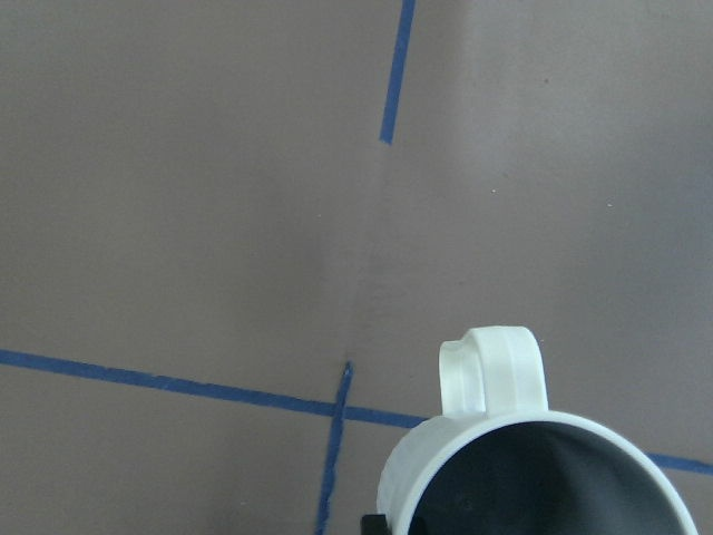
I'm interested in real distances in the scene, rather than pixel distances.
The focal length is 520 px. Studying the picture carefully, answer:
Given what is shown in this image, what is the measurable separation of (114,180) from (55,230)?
53mm

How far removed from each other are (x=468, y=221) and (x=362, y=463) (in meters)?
0.198

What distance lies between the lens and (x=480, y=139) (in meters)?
0.404

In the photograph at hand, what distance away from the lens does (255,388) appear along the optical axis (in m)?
0.373

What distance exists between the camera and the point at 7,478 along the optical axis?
0.350 metres

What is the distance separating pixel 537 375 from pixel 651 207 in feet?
1.040

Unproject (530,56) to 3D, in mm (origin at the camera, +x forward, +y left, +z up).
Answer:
(413, -139, 171)

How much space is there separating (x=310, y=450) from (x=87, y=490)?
15.5 centimetres

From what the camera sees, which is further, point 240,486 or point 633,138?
point 633,138

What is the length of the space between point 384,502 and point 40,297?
0.975 feet

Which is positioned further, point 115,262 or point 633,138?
point 633,138

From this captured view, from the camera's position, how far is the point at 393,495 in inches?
6.82

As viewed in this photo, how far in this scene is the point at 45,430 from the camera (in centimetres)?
35.5

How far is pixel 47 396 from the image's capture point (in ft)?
1.169

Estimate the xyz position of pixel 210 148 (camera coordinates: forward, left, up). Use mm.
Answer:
(379, 108, 89)

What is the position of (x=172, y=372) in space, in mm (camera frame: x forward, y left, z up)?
(367, 131, -72)

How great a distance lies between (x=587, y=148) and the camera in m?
0.414

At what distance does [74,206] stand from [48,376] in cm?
11.9

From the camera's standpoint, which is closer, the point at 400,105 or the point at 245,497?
the point at 245,497

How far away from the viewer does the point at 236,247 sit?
1.238ft

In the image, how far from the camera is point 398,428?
1.257 ft
